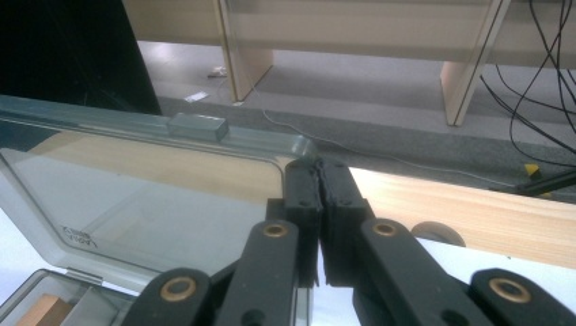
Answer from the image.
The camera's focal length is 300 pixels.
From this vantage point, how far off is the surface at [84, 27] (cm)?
116.8 cm
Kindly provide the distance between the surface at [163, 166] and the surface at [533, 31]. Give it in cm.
151.0 cm
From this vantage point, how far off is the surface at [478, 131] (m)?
1.451 m
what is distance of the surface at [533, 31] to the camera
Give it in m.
1.138 m
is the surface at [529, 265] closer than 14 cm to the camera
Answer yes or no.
no
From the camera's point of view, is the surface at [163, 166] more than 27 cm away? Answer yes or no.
no
